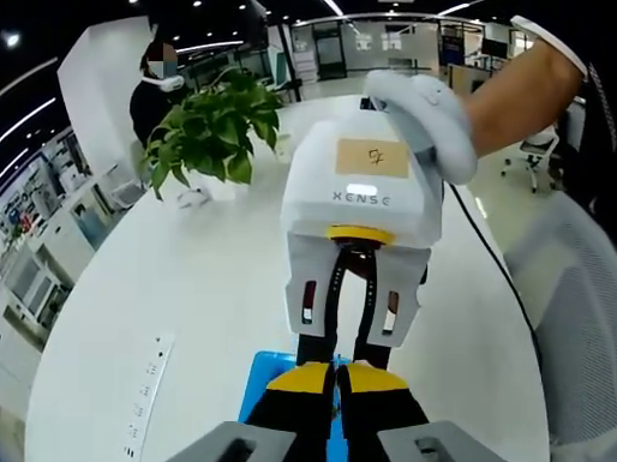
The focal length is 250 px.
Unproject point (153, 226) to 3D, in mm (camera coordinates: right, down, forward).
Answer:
(-494, -24, 697)

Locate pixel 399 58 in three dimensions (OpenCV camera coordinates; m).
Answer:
(1.977, -4.143, 4.706)

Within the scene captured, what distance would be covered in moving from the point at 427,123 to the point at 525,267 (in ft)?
1.324

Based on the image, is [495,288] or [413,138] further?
[495,288]

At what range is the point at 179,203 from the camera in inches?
28.55

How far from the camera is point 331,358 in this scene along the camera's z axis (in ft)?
0.473

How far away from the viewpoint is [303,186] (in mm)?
89

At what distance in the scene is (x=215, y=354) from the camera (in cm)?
33.8

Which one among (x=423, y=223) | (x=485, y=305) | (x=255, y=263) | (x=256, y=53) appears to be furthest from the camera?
(x=256, y=53)

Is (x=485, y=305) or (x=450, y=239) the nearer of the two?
(x=485, y=305)

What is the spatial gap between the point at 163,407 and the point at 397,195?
16.74 inches

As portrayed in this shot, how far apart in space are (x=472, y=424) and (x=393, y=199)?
300mm

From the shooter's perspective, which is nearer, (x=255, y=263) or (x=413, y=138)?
(x=413, y=138)

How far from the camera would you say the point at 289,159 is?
78.6 cm

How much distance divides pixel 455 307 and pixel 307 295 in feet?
0.903

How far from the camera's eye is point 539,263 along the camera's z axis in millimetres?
284

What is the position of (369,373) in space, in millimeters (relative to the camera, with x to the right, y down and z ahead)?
(24, 60, 92)

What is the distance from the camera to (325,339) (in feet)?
0.478

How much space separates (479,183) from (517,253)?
187.5 centimetres

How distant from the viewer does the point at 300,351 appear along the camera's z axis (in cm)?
14.6

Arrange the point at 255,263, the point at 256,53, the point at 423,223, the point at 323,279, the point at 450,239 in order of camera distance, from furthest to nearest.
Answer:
the point at 256,53, the point at 255,263, the point at 450,239, the point at 323,279, the point at 423,223

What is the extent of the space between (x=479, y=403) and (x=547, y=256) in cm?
25.9

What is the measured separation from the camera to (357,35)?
461.9cm
